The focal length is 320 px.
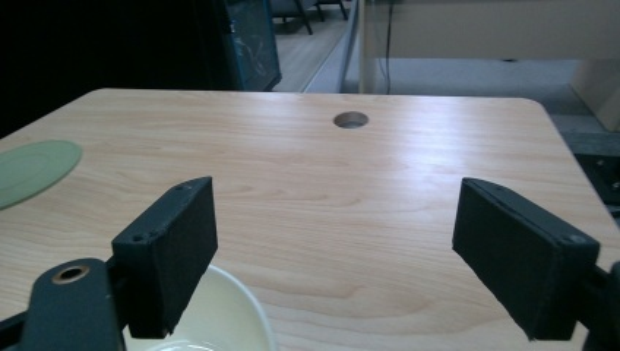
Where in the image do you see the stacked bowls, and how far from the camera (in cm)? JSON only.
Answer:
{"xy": [212, 323], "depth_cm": 20.8}

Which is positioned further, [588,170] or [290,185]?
[588,170]

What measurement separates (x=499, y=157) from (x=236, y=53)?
4.922 ft

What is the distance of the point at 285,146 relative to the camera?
0.41 metres

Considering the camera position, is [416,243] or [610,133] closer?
[416,243]

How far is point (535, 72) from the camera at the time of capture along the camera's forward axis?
2.00 m

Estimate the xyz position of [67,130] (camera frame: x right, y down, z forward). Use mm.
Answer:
(-391, -72, 511)

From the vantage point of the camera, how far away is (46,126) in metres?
0.53

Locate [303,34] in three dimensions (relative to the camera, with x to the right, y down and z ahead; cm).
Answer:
(-5.9, -141.3, 318.2)

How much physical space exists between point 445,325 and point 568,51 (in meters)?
1.58

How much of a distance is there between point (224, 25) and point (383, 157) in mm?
1339

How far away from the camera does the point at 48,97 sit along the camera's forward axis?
3.768 ft

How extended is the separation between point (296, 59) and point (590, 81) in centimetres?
191.2

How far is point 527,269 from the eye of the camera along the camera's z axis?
0.07 metres

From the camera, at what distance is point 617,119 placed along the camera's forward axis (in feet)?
4.81

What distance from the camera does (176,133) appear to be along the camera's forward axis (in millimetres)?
466

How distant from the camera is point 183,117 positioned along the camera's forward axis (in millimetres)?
504

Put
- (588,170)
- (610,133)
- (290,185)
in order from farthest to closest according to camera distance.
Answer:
(610,133), (588,170), (290,185)
